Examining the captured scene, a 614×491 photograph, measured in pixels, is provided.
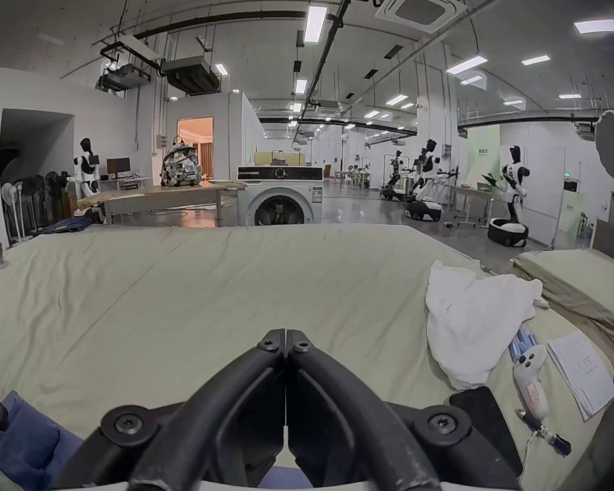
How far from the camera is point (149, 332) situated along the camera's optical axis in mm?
318

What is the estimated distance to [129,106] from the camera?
13.489 ft

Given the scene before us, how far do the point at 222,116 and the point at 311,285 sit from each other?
21.463 ft

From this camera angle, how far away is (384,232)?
0.962 meters

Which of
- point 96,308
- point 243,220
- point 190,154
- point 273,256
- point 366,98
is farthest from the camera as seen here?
point 366,98

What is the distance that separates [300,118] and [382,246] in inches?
289.04

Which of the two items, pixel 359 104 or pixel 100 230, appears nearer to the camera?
pixel 100 230

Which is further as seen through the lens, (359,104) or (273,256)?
(359,104)

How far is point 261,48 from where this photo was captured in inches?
206.28

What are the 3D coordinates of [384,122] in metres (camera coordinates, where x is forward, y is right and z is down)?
(6.991, 2.846, -4.263)

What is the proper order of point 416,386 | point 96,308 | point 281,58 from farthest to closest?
point 281,58, point 96,308, point 416,386

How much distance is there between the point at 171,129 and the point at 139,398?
722.6cm

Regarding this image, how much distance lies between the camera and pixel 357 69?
633.9 centimetres

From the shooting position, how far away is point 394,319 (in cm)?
40.3

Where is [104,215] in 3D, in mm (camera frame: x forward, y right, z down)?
(996, -1219, -168)

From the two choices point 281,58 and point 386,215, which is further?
point 281,58

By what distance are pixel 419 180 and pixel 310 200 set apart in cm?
353.1

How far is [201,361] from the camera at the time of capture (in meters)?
0.288

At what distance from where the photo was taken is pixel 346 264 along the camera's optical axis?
63.6 cm

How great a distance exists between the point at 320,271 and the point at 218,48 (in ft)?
25.726

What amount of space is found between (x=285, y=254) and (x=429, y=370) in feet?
1.680

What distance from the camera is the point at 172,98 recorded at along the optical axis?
4.905 meters

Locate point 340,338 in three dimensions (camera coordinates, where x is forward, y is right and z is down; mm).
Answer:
(358, 58, 155)
